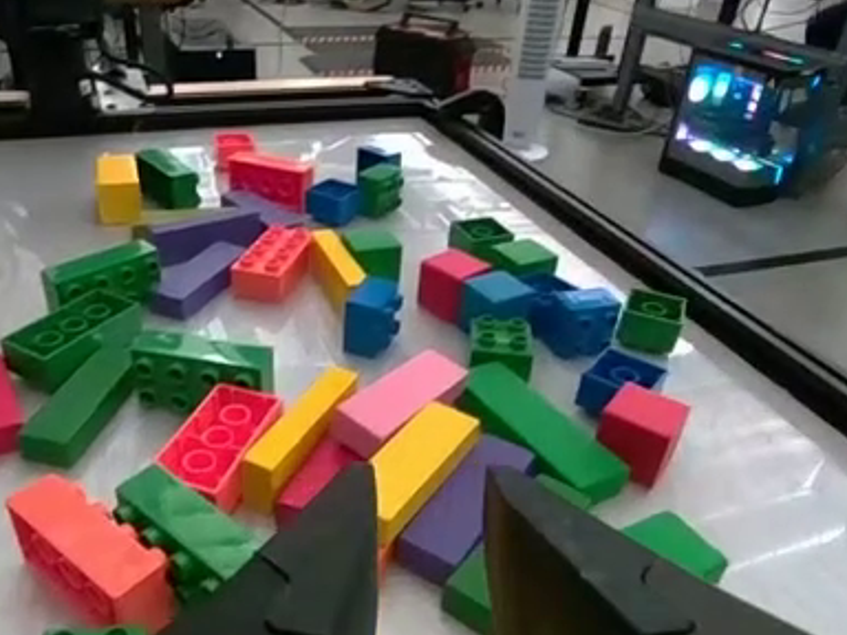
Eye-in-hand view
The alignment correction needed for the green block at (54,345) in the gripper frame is 15 cm to the left and 5 cm down.
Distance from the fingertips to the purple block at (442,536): 17 cm.
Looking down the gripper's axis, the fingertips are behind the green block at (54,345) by 23 cm.
